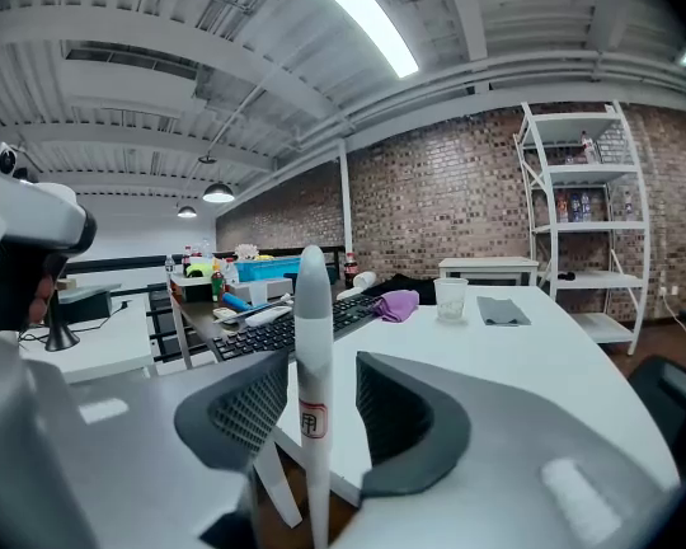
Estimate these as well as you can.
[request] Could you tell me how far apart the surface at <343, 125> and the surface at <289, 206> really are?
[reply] Best guess: 178 cm.
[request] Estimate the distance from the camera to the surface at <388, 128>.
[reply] 209 cm, roughly.
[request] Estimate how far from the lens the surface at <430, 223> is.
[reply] Somewhere near 205 cm.
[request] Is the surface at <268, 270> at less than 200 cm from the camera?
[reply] Yes.
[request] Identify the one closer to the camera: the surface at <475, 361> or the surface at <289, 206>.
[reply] The closer one is the surface at <475, 361>.
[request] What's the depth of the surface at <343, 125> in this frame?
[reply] I'd say 204 cm.
